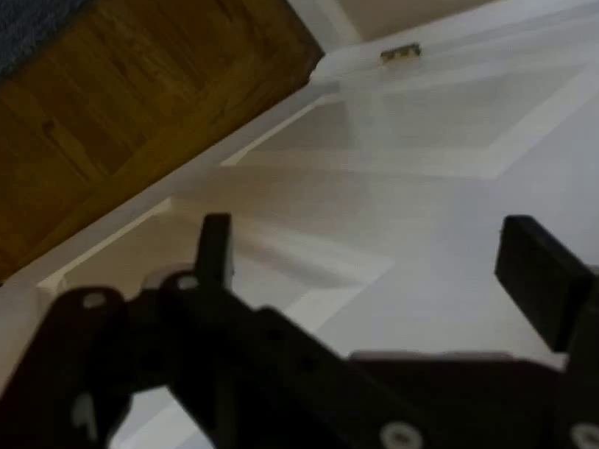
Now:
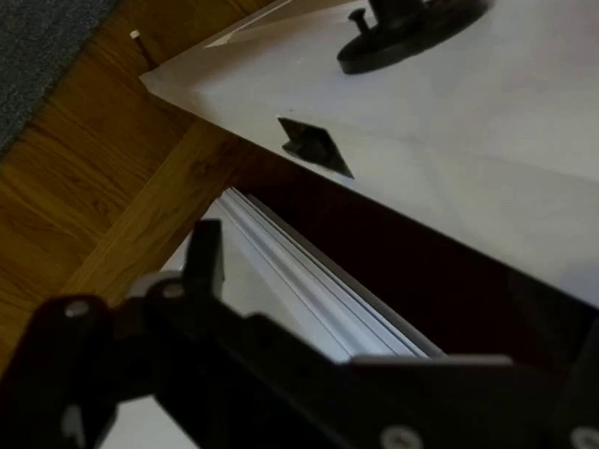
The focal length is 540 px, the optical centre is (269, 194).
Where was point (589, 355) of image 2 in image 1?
on the gripper
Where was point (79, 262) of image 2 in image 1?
out of view
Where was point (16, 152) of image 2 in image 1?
out of view
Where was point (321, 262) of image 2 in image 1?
out of view
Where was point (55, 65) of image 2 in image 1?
out of view
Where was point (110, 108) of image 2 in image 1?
out of view
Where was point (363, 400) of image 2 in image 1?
on the gripper
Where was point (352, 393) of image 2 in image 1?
on the gripper
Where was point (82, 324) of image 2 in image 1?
on the gripper
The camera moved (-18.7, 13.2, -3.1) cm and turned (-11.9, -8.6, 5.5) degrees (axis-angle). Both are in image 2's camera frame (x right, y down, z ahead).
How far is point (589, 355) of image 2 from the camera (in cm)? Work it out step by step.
In image 1: it moves with the camera, so can't triangulate
Depth ≈ 8.9 cm
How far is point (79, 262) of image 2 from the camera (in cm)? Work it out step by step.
In image 1: out of view, so can't triangulate
Depth ≈ 113.5 cm
